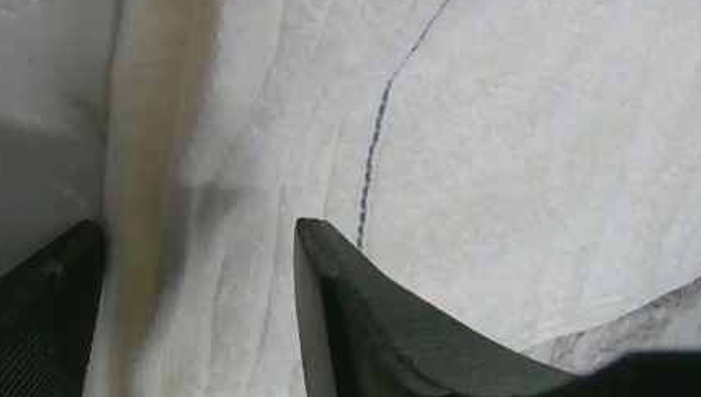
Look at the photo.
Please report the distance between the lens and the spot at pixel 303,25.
~5.5 inches
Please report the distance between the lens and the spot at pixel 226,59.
~5.2 inches
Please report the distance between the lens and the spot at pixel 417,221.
~8.3 inches
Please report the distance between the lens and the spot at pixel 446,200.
~8.5 inches
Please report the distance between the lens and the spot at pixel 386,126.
~7.2 inches
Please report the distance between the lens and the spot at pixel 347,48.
~6.1 inches
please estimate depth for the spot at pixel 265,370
~7.4 inches
